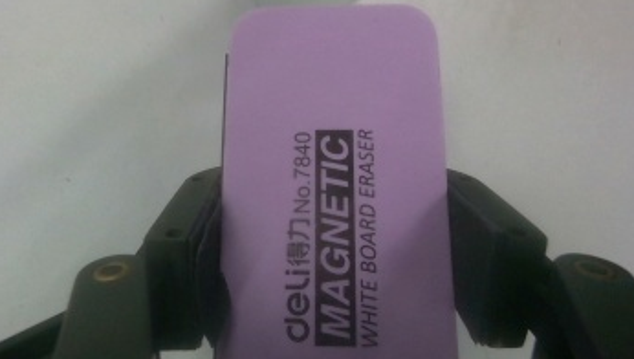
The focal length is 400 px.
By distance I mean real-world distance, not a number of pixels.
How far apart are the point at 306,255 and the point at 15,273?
4.50 inches

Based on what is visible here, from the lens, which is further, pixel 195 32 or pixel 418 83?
pixel 195 32

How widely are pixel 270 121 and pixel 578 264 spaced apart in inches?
2.51

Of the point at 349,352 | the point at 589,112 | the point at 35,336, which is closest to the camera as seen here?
the point at 35,336

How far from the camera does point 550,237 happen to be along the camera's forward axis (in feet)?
0.486

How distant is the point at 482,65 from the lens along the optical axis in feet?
0.573

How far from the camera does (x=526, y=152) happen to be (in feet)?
0.526

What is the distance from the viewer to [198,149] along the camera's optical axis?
15.3 cm

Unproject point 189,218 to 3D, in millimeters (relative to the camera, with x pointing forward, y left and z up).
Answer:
(75, 24, -8)

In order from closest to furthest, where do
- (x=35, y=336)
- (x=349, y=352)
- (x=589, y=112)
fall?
(x=35, y=336), (x=349, y=352), (x=589, y=112)

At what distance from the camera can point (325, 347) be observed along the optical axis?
83mm

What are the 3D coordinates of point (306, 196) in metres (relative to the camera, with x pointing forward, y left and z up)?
(0.087, 0.002, -0.004)

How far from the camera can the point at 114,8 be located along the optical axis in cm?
17.8

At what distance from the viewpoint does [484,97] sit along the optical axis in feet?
0.552

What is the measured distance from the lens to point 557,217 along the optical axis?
15.1 cm

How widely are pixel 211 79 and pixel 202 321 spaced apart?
0.118 metres

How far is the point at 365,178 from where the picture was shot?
0.290 ft

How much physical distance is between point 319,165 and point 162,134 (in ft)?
0.304

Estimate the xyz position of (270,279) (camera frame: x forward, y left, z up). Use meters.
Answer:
(0.084, 0.010, -0.021)

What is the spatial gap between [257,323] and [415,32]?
2.94 inches

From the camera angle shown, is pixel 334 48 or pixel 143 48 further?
pixel 143 48

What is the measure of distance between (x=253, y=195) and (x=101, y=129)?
103mm

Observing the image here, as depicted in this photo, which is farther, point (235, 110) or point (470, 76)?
point (470, 76)
